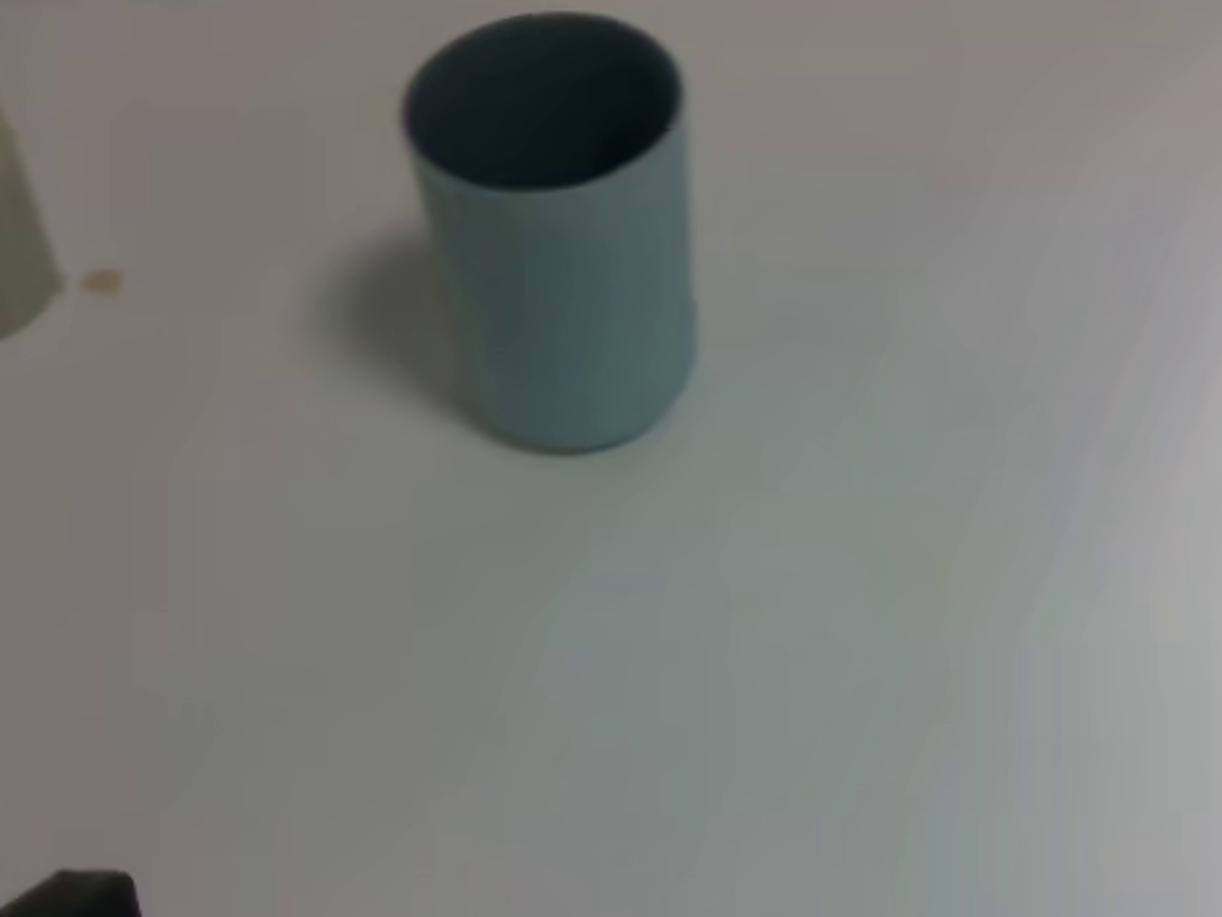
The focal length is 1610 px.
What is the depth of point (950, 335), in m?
0.482
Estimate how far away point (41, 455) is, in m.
0.460
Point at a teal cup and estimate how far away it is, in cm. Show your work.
Position in the image: (554, 225)
Endpoints: (520, 17), (626, 440)
Size in the image = √((626 − 520)² + (440 − 17)²) = 436 px
Physical size ≈ 11.3 cm
Depth = focal length × physical size ÷ size in the image = 1610 × 11.3 ÷ 436 = 41.7 cm
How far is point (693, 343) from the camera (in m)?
0.471
